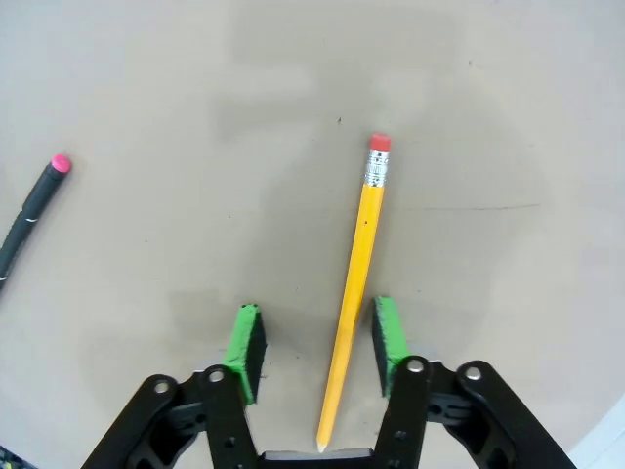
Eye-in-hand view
(1) Can you estimate how far pixel (159, 193) is from the yellow pencil near (357, 282)? Report lengths in centimeters. Digits only.
Solution: 8.4
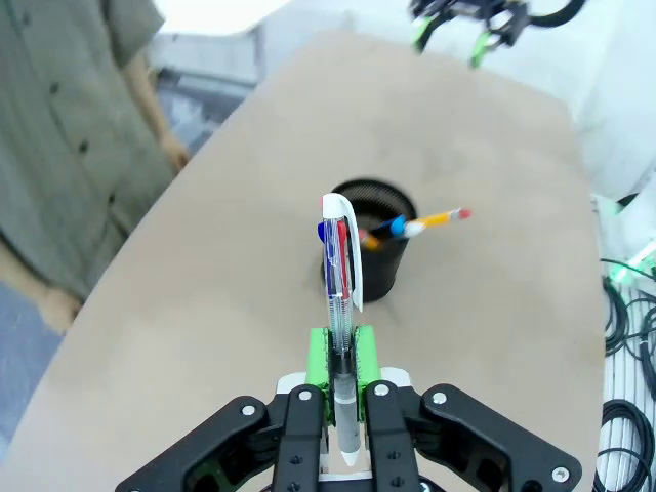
(2) Can you estimate how far the white pen near (338, 297) is from pixel (58, 309)? Report lengths in centimeters. Digits only.
Solution: 58.1
